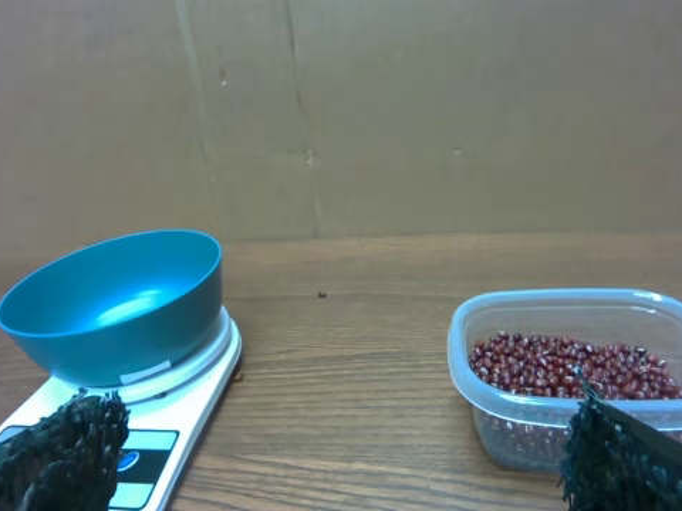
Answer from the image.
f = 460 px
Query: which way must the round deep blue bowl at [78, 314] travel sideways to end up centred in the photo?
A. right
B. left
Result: A.
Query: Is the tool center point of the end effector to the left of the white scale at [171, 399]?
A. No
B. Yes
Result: A.
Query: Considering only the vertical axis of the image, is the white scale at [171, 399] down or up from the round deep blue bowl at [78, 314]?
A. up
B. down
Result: B.
